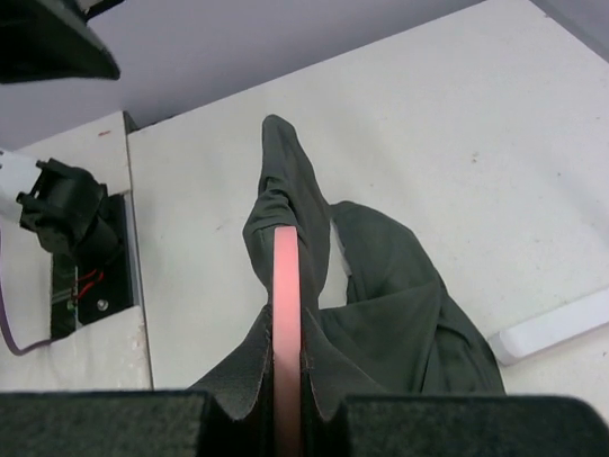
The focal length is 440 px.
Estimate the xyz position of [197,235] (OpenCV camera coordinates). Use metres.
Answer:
(-0.144, 0.010, 0.593)

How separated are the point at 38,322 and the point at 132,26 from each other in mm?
450

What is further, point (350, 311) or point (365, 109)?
point (365, 109)

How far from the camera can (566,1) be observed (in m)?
0.714

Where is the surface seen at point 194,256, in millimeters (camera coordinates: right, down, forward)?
(-144, 36, 575)

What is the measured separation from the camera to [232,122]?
714 mm

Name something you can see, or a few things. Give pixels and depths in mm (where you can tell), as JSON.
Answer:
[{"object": "t-shirt", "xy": [396, 311], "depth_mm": 444}, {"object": "hanger", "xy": [286, 299]}]

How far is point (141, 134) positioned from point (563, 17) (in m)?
0.697

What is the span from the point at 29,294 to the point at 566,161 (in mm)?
717

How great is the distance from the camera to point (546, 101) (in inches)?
24.17

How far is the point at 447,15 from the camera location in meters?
0.764

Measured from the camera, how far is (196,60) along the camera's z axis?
2.434 ft

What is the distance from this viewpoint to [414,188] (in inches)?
22.51

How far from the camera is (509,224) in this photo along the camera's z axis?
517mm

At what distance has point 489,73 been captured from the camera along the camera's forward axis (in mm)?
666

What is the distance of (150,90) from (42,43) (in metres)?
0.622

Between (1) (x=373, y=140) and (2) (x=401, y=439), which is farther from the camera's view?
(1) (x=373, y=140)

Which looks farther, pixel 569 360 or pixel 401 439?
pixel 569 360
